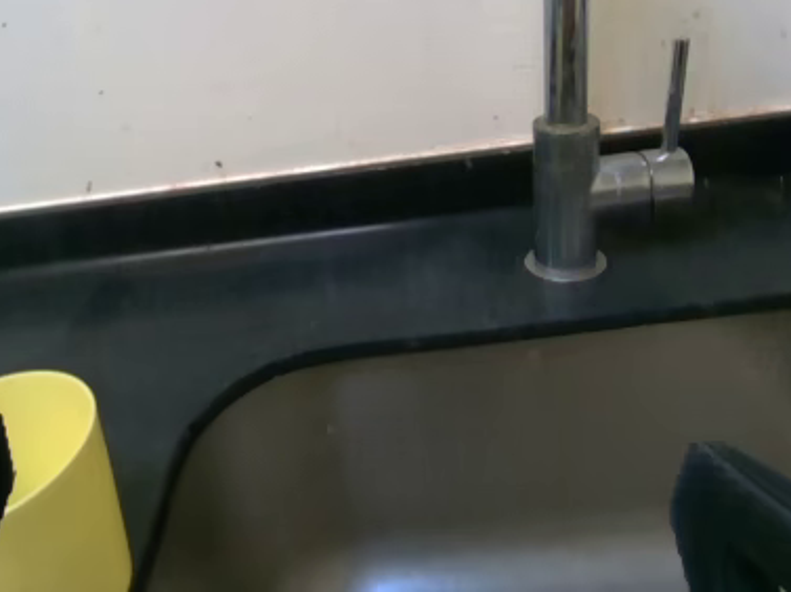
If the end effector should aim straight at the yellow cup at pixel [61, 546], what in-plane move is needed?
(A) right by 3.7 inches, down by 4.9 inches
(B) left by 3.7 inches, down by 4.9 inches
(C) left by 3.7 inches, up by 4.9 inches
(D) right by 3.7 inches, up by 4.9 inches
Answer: B
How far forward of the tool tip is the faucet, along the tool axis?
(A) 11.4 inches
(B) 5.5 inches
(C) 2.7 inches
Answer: A
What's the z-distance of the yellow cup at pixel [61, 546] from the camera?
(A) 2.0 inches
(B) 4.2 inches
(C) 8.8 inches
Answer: C
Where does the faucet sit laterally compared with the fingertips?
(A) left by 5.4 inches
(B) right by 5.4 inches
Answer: B
